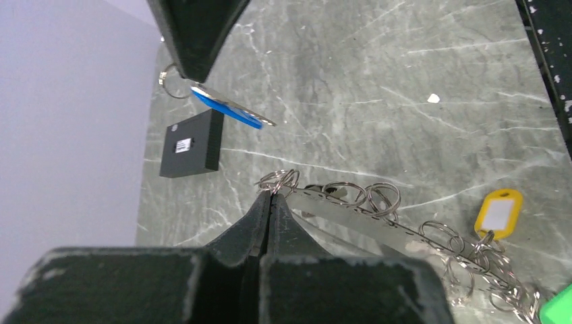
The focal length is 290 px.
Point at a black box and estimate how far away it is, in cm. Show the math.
Location: (193, 136)
Edges: (188, 175), (194, 116)
Span in pixels = √((194 - 188)² + (175 - 116)²) = 59 px
True span ≈ 10.2 cm
Distance = focal length × true span / span in pixels = 290 × 10.2 / 59 = 50.1 cm
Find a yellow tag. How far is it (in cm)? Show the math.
Location: (497, 217)
Edges: (493, 230), (508, 189)
Span in pixels = √((508 - 493)² + (230 - 189)²) = 44 px
True span ≈ 3.2 cm
Distance = focal length × true span / span in pixels = 290 × 3.2 / 44 = 21.1 cm
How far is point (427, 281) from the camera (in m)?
0.032
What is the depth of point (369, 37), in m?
0.320
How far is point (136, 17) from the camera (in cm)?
76.3
